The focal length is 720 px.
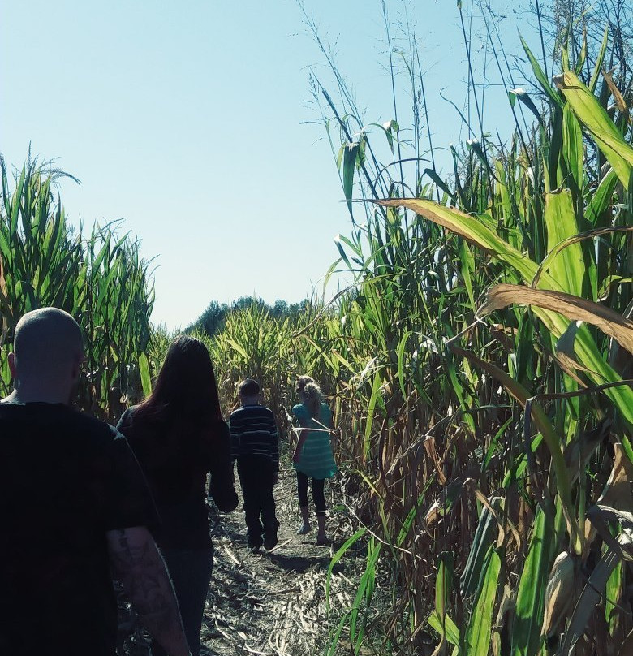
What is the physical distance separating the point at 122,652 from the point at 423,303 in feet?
7.73

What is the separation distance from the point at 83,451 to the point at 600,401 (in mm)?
1193

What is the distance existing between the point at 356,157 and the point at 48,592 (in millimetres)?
1608

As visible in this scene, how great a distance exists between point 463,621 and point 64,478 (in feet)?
3.82

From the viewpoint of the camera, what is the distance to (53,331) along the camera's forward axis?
1828mm

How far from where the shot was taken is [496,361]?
2.18 metres

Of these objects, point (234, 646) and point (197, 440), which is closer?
point (197, 440)

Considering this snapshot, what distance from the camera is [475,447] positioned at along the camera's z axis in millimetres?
2191

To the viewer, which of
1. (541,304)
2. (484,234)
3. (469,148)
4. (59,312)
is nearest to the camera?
(541,304)

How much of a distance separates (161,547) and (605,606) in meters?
2.20

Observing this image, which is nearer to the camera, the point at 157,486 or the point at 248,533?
the point at 157,486

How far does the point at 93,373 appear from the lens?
3965 millimetres

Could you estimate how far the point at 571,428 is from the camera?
4.68 ft

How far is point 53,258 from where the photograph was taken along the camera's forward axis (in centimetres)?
378

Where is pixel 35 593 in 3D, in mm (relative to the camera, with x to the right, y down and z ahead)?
(-666, 628, 1714)

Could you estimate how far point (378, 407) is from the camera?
3887 mm

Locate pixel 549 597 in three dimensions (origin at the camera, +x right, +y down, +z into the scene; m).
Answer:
(0.43, 0.50, 1.35)

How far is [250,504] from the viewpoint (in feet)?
21.1

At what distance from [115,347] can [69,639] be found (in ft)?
8.21

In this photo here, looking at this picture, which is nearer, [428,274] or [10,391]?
[428,274]

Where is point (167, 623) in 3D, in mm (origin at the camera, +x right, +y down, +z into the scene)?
(-387, 769, 1881)

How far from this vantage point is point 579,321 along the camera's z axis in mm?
1113

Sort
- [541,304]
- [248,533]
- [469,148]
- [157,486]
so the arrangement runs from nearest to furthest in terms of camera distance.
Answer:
1. [541,304]
2. [469,148]
3. [157,486]
4. [248,533]
